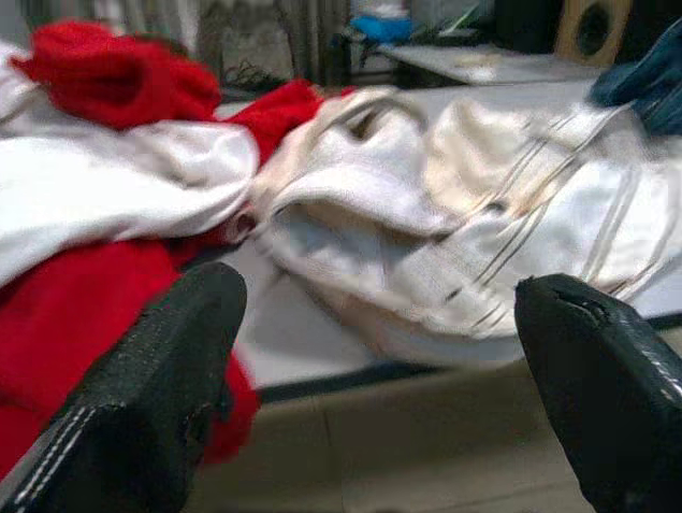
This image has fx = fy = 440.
Could you estimate how far pixel (252, 233) is from the camera?
1) 0.73 m
2) 0.36 m
Answer:
2) 0.36 m
So how far away from us is pixel (601, 443) in this picture?
1) 0.07 m
2) 0.05 m
Answer:
1) 0.07 m
Estimate depth: pixel (671, 447).
1) 0.11 m
2) 0.06 m
3) 0.03 m
4) 0.02 m
Answer:
2) 0.06 m
In this image, which is closer: pixel (75, 233) or pixel (191, 159)?
1) pixel (191, 159)
2) pixel (75, 233)
Answer:
2) pixel (75, 233)
Range to pixel (367, 380)?
1) 0.15 m
2) 0.39 m
3) 0.24 m
4) 0.64 m
Answer:
3) 0.24 m
Camera-to-pixel (187, 285) range?
1) 0.08 m
2) 0.06 m
Answer:
1) 0.08 m
